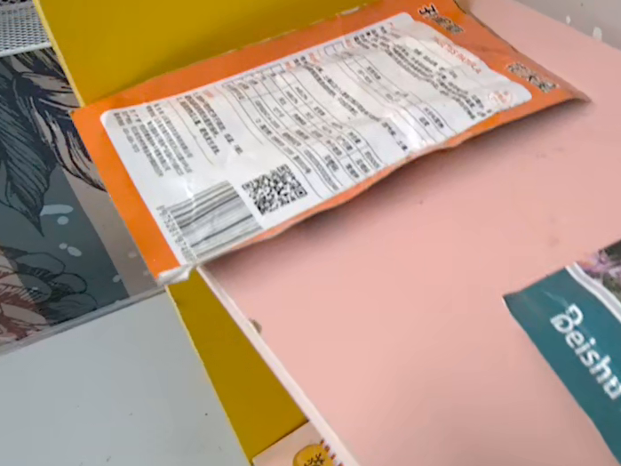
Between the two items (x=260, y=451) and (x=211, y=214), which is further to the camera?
(x=260, y=451)

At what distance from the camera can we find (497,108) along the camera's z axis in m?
0.220

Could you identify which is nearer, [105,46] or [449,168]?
[449,168]

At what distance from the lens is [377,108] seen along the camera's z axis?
23.4 centimetres

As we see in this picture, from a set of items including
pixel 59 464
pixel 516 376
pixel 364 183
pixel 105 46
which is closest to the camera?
pixel 516 376

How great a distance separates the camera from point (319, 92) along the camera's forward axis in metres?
0.251

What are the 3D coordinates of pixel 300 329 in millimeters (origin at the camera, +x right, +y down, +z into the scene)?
(-1, 25, 174)

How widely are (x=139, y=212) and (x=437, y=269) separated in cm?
10.0

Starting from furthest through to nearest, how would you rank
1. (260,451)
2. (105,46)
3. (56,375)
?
(56,375), (260,451), (105,46)

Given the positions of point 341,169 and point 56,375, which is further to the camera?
point 56,375

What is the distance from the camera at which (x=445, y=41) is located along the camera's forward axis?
0.263m

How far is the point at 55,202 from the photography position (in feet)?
2.454

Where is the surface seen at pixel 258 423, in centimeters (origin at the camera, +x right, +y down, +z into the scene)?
(-2.8, 11.6, 42.2)

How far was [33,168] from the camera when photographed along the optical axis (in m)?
0.720

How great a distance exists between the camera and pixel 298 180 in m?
0.211

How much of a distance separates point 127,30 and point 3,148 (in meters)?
0.498

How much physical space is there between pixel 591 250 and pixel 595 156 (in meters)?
0.047

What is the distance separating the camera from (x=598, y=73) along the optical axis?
0.240m

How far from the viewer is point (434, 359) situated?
158mm

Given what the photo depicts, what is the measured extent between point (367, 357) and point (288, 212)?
0.193 feet

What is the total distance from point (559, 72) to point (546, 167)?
65 millimetres

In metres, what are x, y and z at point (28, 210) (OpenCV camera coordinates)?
(-0.281, -0.024, 0.746)
